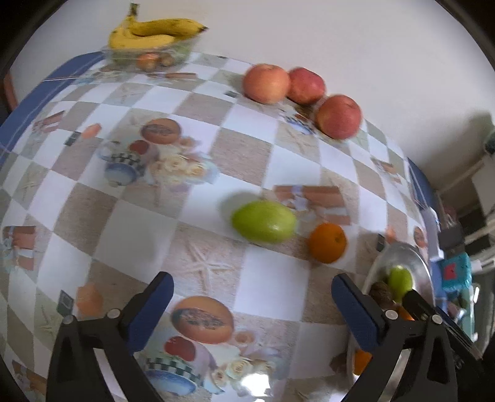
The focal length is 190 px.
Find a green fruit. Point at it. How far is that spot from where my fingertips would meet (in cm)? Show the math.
Where the fingertips would meet: pixel (250, 266), depth: about 13.1 cm
Green fruit: pixel (260, 221), depth: about 14.6 cm
Forward = object depth - fingertip depth = 14.6 - 13.1 = 1.5 cm
Right of the fingertips: about 0.8 cm
Down from the fingertips: about -3.2 cm
Distance = sqrt(forward^2 + right^2 + down^2) = sqrt(1.5^2 + 0.8^2 + (-3.2)^2) = 3.6 cm
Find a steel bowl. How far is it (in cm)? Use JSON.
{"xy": [402, 254], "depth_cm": 19.8}
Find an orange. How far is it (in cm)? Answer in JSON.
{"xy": [327, 242], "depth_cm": 16.1}
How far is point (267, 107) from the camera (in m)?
0.26
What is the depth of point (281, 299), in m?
0.16
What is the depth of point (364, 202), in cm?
22.8
